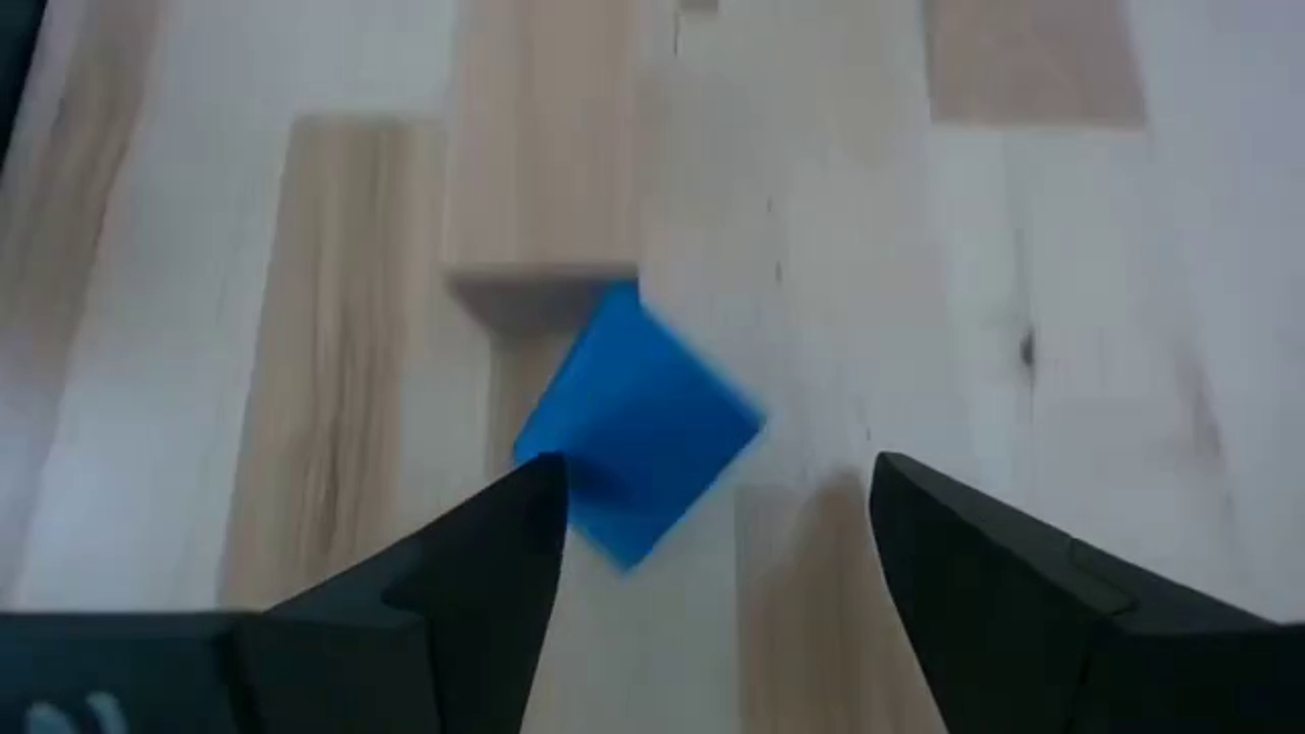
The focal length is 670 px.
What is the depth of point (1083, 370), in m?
0.126
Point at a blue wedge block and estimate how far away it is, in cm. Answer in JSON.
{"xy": [637, 427], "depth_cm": 9.8}
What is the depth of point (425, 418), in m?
0.122
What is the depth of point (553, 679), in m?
0.111
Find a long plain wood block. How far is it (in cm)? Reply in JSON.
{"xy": [541, 186], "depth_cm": 10.2}
